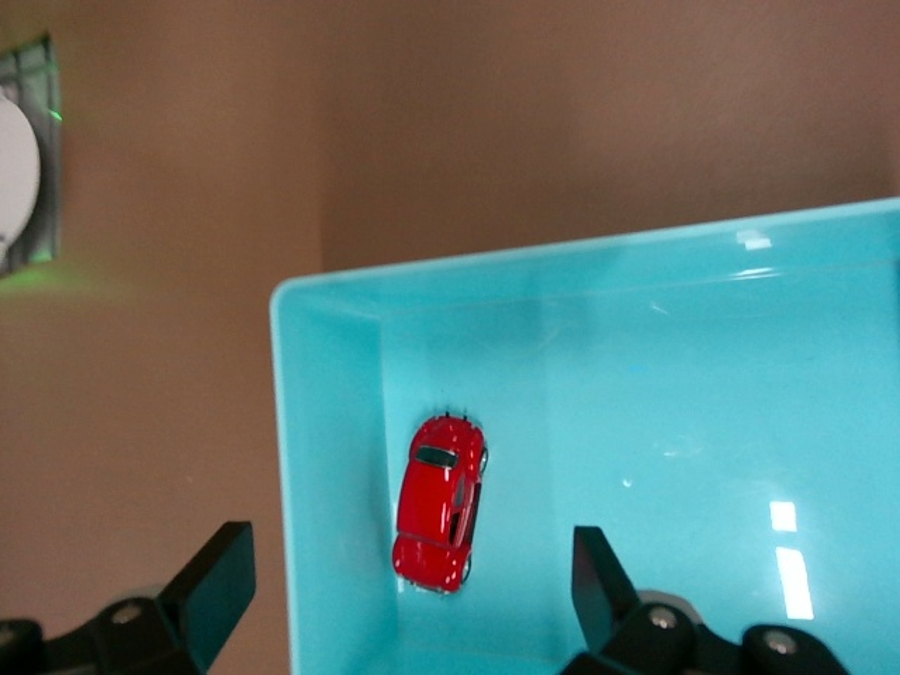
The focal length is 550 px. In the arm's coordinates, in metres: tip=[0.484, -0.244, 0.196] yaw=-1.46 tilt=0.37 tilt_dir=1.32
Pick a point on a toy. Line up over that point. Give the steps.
Toy: pixel (440, 501)
Going straight down, the gripper lands at: (531, 440)
Gap right in the picture: about -0.046 m
Gap up in the picture: about -0.029 m
Picture right, in the arm's axes = (cos(yaw), sin(yaw)) = (cos(-1.46), sin(-1.46)) = (0.111, -0.994)
Picture up, in the arm's axes = (-sin(yaw), cos(yaw)) = (0.994, 0.111)
Move = gap right * picture right + gap up * picture up = -0.046 * (0.111, -0.994) + (-0.029) * (0.994, 0.111) = (-0.034, 0.043) m
Goal = tip + move = (0.484, -0.244) + (-0.034, 0.043) = (0.450, -0.201) m
Length of the move = sqrt((-0.034)^2 + 0.043^2) = 0.055 m
Already lined up (within 0.02 m)? 0.055 >= 0.02, so no
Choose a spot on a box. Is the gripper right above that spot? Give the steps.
Box: pixel (325, 563)
Going straight down, the gripper lands at: (531, 440)
Gap right in the picture: about -0.091 m
Gap up in the picture: about -0.052 m
Picture right, in the arm's axes = (cos(yaw), sin(yaw)) = (cos(-1.46), sin(-1.46)) = (0.111, -0.994)
Picture up, in the arm's axes = (-sin(yaw), cos(yaw)) = (0.994, 0.111)
Move = gap right * picture right + gap up * picture up = -0.091 * (0.111, -0.994) + (-0.052) * (0.994, 0.111) = (-0.062, 0.085) m
Goal = tip + move = (0.484, -0.244) + (-0.062, 0.085) = (0.422, -0.159) m
Length of the move = sqrt((-0.062)^2 + 0.085^2) = 0.105 m
Lined up (within 0.02 m)? 0.105 >= 0.02, so no
